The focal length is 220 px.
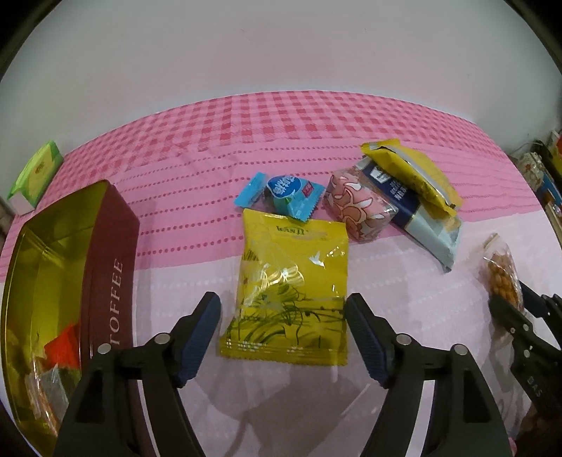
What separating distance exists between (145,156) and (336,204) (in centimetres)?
23.0

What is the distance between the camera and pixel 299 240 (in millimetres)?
132

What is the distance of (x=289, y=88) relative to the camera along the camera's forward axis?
30.5 centimetres

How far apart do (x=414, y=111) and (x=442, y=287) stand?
0.349m

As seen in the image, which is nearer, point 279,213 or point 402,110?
point 279,213

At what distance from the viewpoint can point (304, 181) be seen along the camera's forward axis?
15.7 cm

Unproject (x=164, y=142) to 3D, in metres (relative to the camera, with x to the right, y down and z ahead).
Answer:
(-0.150, -0.122, 0.229)

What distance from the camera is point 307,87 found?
30.7cm

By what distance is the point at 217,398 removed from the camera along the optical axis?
0.096 m

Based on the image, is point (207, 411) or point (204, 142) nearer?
point (207, 411)

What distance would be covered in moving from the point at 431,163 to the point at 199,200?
213 millimetres

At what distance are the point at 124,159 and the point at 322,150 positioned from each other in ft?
0.830

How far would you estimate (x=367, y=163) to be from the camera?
17.5 cm

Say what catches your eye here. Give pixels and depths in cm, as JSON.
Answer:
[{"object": "yellow pouch", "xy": [414, 172], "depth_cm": 14.1}, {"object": "navy packet", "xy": [404, 200], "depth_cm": 15.1}, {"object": "yellow packet", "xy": [287, 288], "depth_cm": 11.7}, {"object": "toffee tin", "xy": [105, 266], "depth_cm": 10.3}]

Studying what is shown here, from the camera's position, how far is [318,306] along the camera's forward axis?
0.116m

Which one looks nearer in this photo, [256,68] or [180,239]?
[180,239]

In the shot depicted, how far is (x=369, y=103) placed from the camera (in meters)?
0.295

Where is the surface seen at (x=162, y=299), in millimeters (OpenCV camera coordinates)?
(-82, 42, 128)
